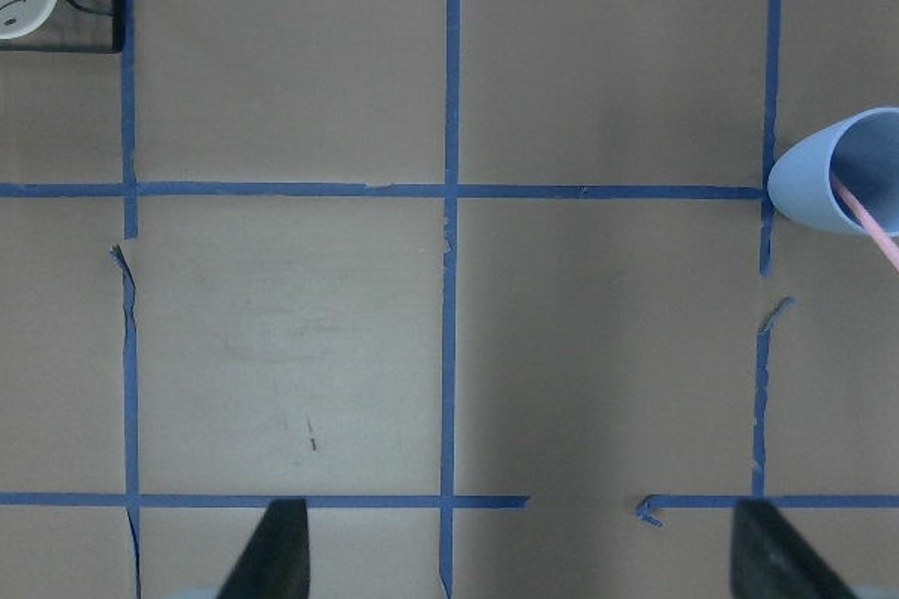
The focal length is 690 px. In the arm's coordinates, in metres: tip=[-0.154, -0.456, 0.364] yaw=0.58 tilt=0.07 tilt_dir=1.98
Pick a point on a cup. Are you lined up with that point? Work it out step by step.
Cup: at (881, 151)
Going straight down, the gripper lands at: (472, 323)
Offset right in the image ~ 0.274 m
Offset up in the image ~ 0.121 m
Image right, in the arm's axes = (cos(yaw), sin(yaw)) = (cos(0.58), sin(0.58)) = (0.836, 0.548)
Image up, in the arm's axes = (-sin(yaw), cos(yaw)) = (-0.548, 0.836)
Move = offset right * image right + offset up * image up = 0.274 * (0.836, 0.548) + 0.121 * (-0.548, 0.836) = (0.163, 0.251) m
Goal = tip + move = (-0.154, -0.456) + (0.163, 0.251) = (0.009, -0.205) m
Length of the move = sqrt(0.163**2 + 0.251**2) = 0.299 m
Lined up (within 0.02 m)? 0.299 >= 0.02, so no
